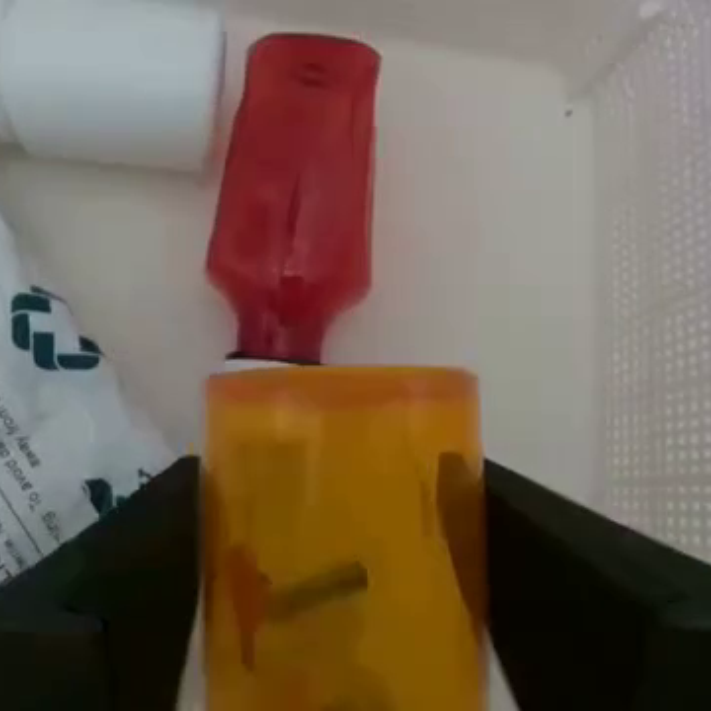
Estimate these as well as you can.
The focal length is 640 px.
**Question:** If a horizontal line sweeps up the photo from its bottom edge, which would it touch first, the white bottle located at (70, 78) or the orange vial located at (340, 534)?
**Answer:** the orange vial

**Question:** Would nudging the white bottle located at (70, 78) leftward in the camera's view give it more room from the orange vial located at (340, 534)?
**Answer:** yes

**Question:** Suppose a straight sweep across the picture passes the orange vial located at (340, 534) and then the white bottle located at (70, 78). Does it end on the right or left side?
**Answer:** left

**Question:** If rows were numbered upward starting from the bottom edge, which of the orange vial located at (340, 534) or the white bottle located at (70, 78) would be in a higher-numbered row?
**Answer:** the white bottle

